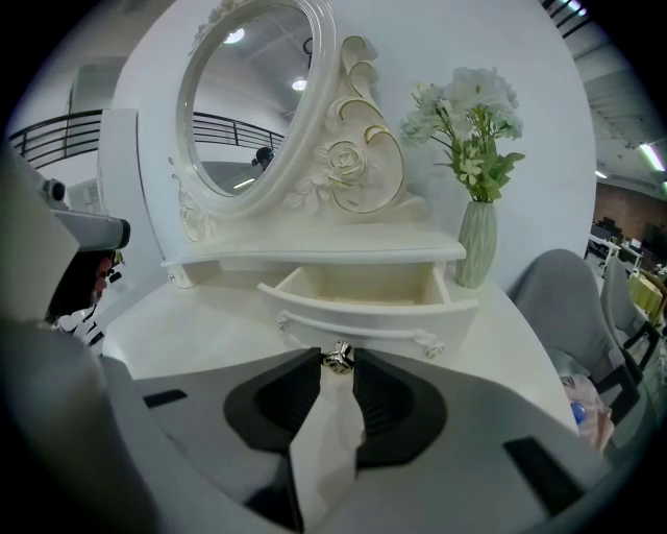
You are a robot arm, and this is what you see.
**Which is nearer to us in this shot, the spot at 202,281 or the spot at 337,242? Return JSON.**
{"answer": "spot at 337,242"}

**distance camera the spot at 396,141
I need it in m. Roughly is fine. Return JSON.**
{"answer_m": 0.18}

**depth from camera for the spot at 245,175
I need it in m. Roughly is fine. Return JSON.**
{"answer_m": 0.32}

